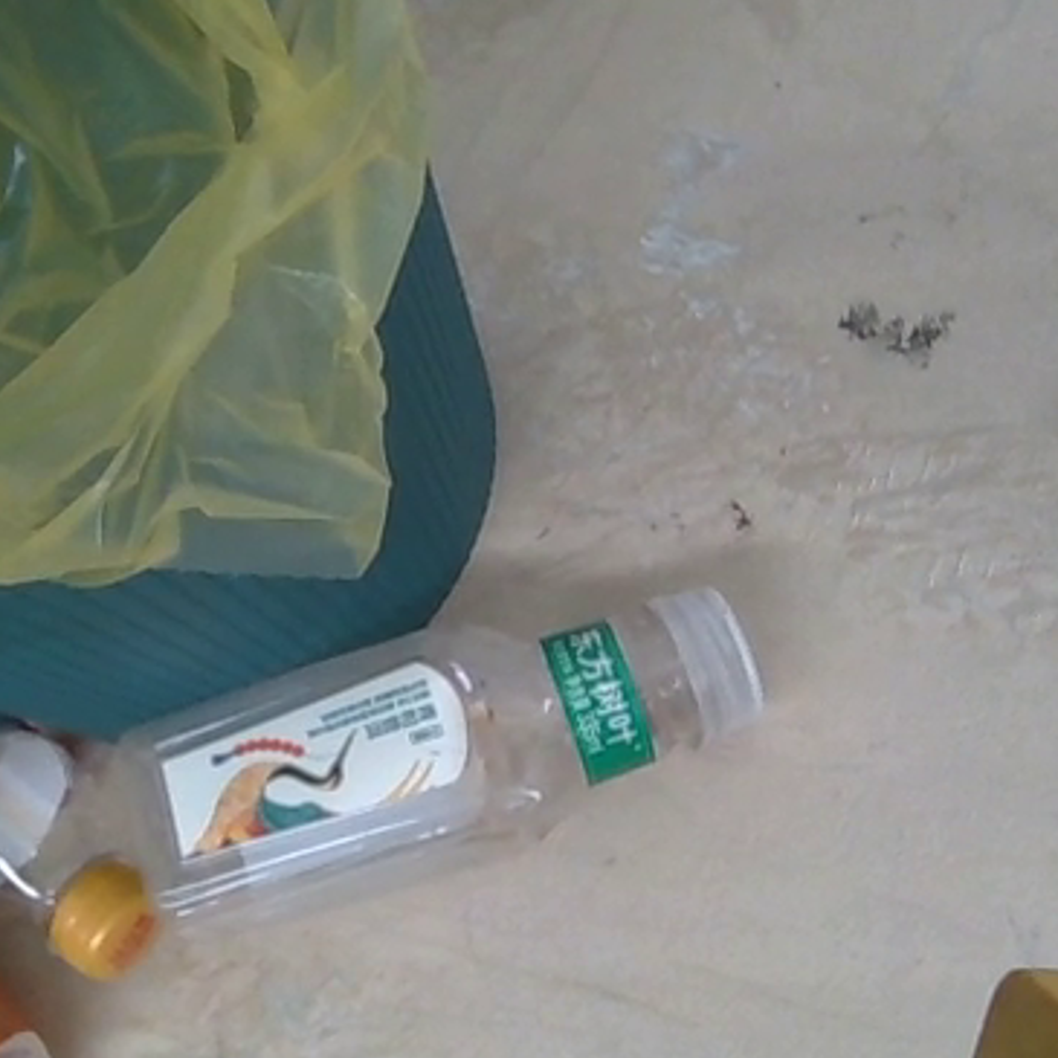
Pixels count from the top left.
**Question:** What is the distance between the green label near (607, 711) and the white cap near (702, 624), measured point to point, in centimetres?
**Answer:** 3.4 cm

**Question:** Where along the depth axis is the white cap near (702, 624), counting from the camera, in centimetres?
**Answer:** 29.3 cm

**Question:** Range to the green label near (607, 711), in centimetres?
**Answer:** 28.6 cm

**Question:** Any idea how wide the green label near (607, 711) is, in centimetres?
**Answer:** 1.8 cm

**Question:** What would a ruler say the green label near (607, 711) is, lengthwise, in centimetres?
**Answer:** 3.8 cm

